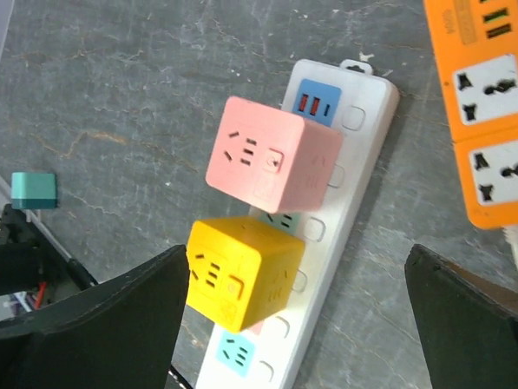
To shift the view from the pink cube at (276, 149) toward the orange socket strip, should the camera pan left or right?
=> right
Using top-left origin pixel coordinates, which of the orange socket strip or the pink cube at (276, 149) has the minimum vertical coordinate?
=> the orange socket strip
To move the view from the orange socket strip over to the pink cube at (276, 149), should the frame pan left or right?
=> left
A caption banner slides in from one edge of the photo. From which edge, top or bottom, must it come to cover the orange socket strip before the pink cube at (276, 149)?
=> top
